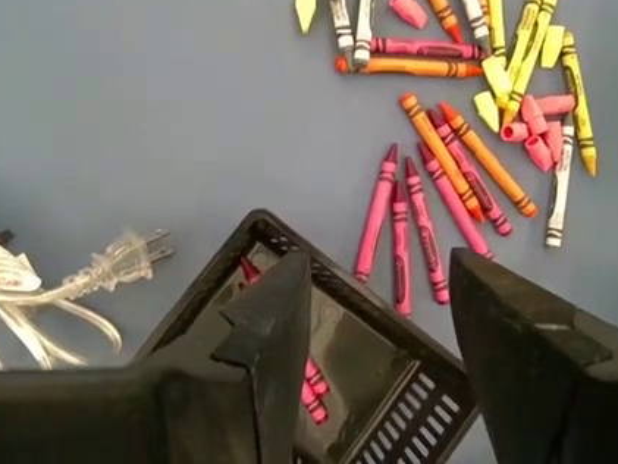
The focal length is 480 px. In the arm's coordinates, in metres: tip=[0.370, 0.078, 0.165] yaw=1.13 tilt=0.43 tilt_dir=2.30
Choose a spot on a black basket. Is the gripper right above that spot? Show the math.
Black basket: pixel (350, 363)
Where the gripper would land: (298, 241)
Error right in the image ≈ 0.031 m
Error up in the image ≈ -0.073 m
Image right, in the arm's axes = (cos(yaw), sin(yaw)) = (cos(1.13), sin(1.13)) = (0.427, 0.904)
Image up, in the arm's axes = (-sin(yaw), cos(yaw)) = (-0.904, 0.427)
Move = error right * image right + error up * image up = 0.031 * (0.427, 0.904) + (-0.073) * (-0.904, 0.427) = (0.079, -0.003) m
Goal = tip + move = (0.370, 0.078) + (0.079, -0.003) = (0.449, 0.075) m
Distance to move = sqrt(0.079^2 + (-0.003)^2) = 0.079 m
Lined up (within 0.02 m)? 0.079 >= 0.02, so no
